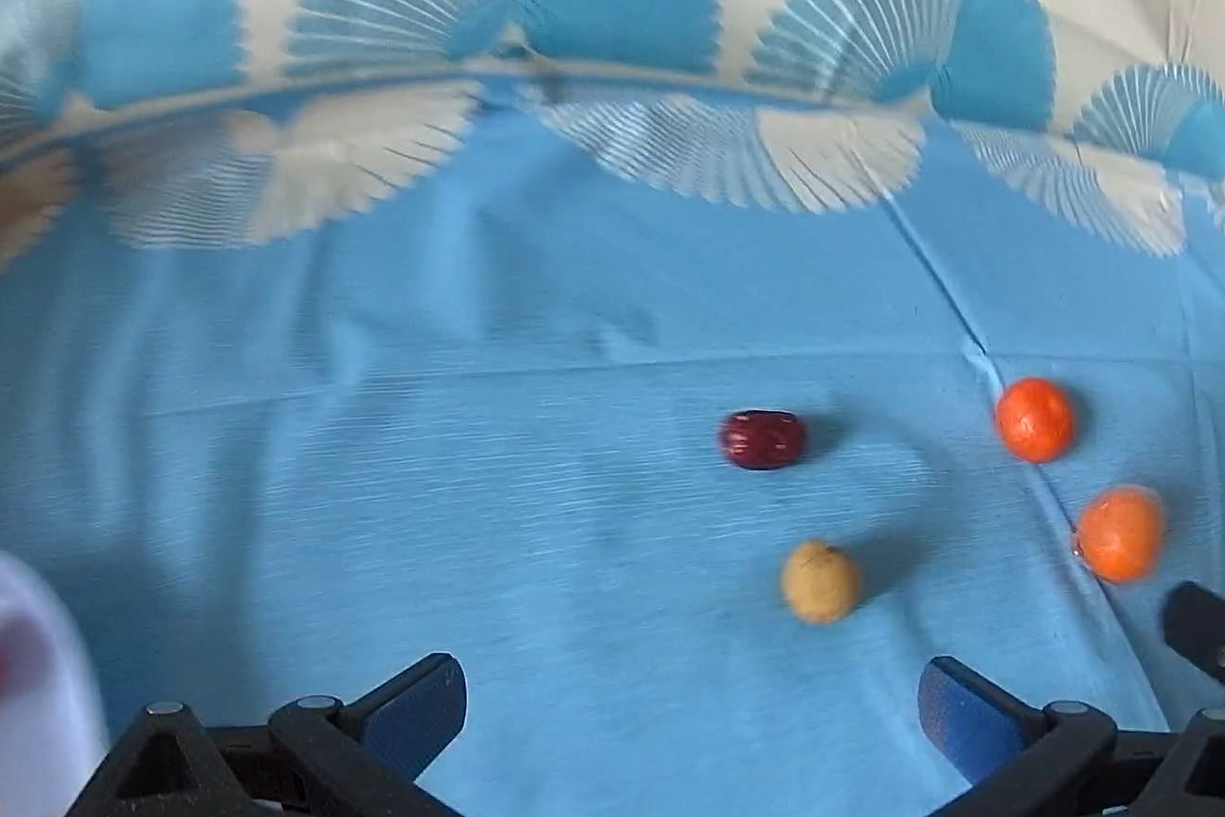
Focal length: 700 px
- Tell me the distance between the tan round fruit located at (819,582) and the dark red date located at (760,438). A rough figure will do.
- 6 centimetres
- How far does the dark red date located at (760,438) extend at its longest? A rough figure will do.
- 3 centimetres
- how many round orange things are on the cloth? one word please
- two
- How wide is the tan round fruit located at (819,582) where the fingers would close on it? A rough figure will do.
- 3 centimetres
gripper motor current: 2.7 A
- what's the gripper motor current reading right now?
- 2.7 A
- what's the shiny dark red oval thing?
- looks like a red date
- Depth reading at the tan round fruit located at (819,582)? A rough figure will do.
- 21 centimetres
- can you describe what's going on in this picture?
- a black gripper with blue pads is open over a blue cloth with a few small fruit-like items scattered on it. the far edge of the cloth has a white and teal fan pattern, and something pale and rounded pokes in at the left edge.
